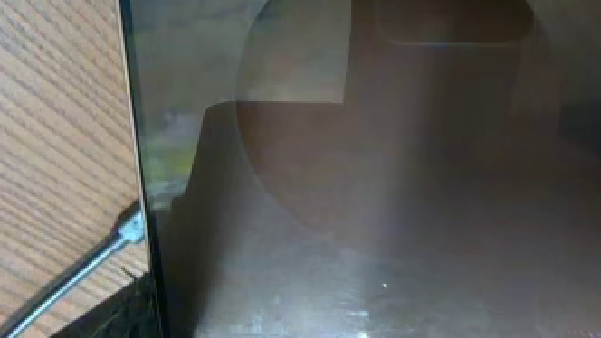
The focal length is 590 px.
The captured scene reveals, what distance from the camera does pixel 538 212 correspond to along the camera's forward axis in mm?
88

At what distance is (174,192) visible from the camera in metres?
0.10

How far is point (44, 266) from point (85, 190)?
0.131 ft

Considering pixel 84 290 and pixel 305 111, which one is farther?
pixel 84 290

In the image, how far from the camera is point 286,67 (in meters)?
0.09

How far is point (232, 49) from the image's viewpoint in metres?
0.09

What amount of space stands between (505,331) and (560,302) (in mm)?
10

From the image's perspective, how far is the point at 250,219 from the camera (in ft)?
0.31

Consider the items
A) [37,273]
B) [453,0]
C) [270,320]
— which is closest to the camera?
[453,0]

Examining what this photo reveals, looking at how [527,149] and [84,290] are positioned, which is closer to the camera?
[527,149]

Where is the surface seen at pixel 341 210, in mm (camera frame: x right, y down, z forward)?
(7, 6, 93)

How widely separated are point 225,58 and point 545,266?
0.06 metres

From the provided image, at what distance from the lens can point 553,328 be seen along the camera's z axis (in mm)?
93

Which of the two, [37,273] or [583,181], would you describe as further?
[37,273]

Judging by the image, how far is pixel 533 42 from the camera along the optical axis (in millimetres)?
80

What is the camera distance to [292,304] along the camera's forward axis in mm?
99

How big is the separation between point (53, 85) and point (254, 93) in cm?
11.7

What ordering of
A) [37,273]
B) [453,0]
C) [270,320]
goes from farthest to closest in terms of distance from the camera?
[37,273]
[270,320]
[453,0]

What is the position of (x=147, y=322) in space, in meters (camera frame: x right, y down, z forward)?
(-0.024, 0.024, 0.101)

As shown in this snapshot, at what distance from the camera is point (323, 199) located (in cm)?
9.2

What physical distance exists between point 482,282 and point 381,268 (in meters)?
0.02

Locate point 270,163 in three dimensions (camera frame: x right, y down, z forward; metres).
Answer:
(-0.004, -0.001, 0.092)

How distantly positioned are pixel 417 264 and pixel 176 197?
3.9 cm
